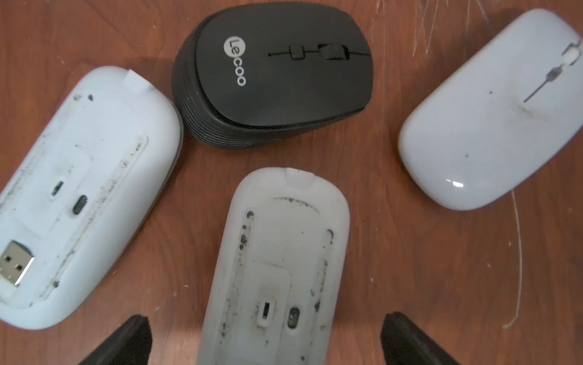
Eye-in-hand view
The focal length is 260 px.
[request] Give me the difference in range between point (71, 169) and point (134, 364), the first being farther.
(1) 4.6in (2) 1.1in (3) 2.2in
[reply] (2)
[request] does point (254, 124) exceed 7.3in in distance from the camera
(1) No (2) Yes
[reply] (1)
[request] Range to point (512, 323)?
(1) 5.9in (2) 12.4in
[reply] (1)
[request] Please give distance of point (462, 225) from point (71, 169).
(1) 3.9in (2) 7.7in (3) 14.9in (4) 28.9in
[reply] (2)
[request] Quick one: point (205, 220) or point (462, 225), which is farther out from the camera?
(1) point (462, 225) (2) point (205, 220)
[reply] (1)
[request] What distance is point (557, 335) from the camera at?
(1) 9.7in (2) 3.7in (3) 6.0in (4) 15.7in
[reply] (3)
